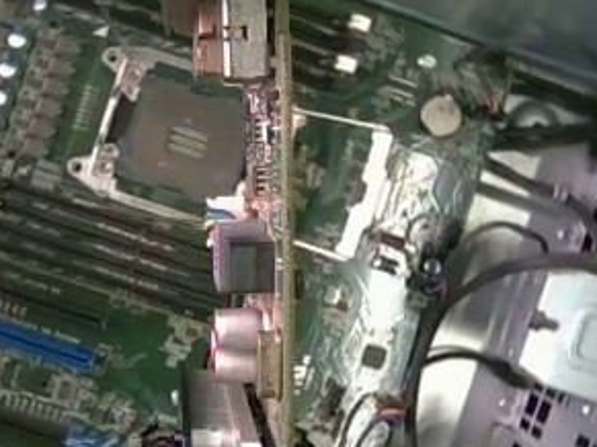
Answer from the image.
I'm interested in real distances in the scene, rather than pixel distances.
A straight line from the spot at (93, 119) to the spot at (195, 425) would be 28.0 cm long.
The distance between the lens and the spot at (544, 222) is 43.1 cm.
The distance between the lens and the spot at (195, 425) is 12.6 cm.
Relative to the camera, the spot at (93, 119) sits at a depth of 38.1 cm.
